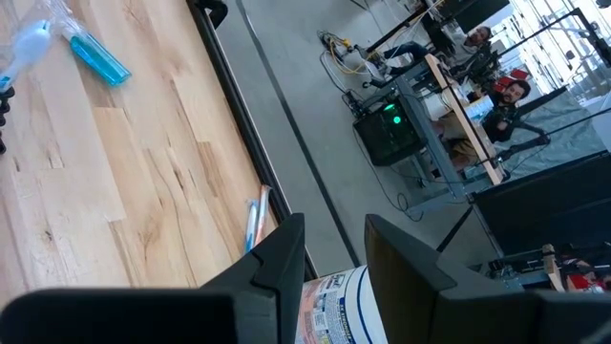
**The surface at (238, 60) is further than the surface at (184, 274) by how much, in centimeters?**
179.0

**distance from camera to the surface at (181, 251), in centimeters?**
39.0

**Verify: the surface at (290, 153) has smaller depth from the camera than the surface at (447, 185). Write 1 for yes and 0 for no.**
1

**In three-dimensional space, how far apart are the surface at (184, 274) and the surface at (290, 153), in centimeters?**
180.1

